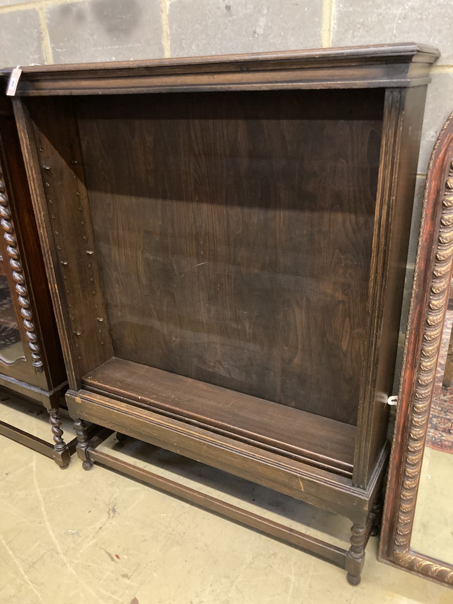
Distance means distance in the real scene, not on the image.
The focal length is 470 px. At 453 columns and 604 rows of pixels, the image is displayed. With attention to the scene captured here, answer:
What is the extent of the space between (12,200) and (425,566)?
164 cm

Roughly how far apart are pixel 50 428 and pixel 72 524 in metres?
0.57

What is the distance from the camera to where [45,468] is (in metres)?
1.80

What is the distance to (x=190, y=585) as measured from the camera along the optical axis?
1.36 m

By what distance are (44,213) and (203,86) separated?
2.22 feet

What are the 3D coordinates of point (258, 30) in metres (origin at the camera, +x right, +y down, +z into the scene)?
(0.08, -0.71, 1.22)

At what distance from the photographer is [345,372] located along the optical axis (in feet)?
4.48

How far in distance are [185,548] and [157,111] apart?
1332 millimetres

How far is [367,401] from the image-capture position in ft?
3.70

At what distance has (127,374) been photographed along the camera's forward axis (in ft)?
5.61

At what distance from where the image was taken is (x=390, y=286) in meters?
1.06

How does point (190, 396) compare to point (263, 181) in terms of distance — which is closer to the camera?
point (263, 181)

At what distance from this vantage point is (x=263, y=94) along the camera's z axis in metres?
1.19

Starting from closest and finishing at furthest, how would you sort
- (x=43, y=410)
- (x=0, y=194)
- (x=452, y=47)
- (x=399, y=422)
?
(x=452, y=47) < (x=399, y=422) < (x=0, y=194) < (x=43, y=410)

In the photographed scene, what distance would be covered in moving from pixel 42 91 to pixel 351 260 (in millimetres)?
932

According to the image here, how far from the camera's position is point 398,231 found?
3.44ft

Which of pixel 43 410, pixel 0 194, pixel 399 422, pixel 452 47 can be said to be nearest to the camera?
pixel 452 47

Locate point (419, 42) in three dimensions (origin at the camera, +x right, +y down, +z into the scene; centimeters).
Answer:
(44, -59, 106)

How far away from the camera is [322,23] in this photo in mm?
1145

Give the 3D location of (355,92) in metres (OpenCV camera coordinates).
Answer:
(0.30, -0.49, 1.09)

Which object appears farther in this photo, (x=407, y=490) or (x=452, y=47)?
(x=407, y=490)

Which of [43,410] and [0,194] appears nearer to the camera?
[0,194]

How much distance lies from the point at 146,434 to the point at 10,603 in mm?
585
